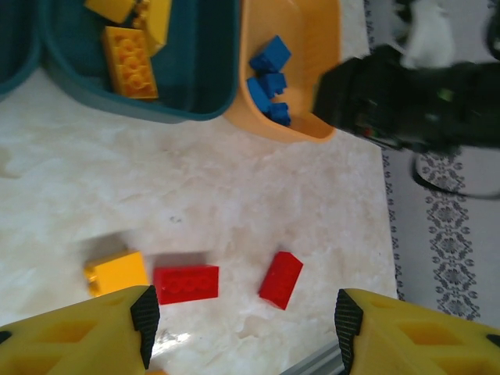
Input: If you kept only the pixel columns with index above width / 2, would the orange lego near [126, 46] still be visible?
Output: No.
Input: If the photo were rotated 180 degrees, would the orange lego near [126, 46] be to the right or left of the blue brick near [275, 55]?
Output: Right.
